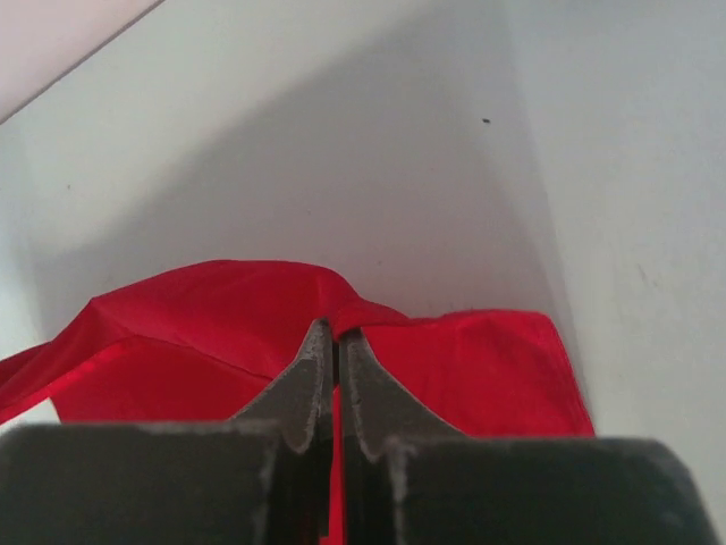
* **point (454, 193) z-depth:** 26 cm
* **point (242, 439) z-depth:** 3 cm
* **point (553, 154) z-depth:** 24 cm
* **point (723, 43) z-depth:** 20 cm
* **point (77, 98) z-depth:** 40 cm
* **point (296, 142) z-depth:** 30 cm
